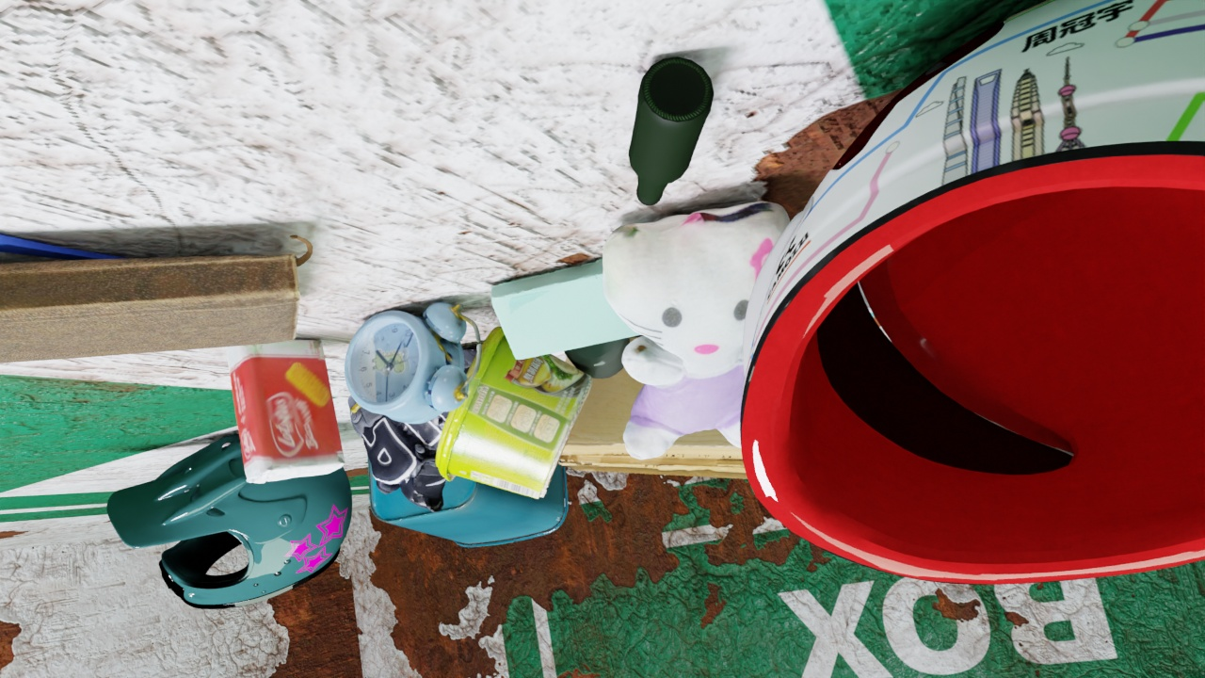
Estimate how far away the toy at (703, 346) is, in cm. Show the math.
Opposite edges: (737, 205), (737, 447)
Real size: about 17.1 cm
Apparent size = 447 - 205 = 242 px
Focal length: about 860 px
Depth = focal length * real size / apparent size = 860 * 17.1 / 242 = 60.8 cm
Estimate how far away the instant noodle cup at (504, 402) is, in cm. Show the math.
Opposite edges: (503, 332), (442, 476)
Real size: about 13.7 cm
Apparent size = sqrt((503 - 442)^2 + (476 - 332)^2) = 156 px
Depth = focal length * real size / apparent size = 860 * 13.7 / 156 = 75.5 cm
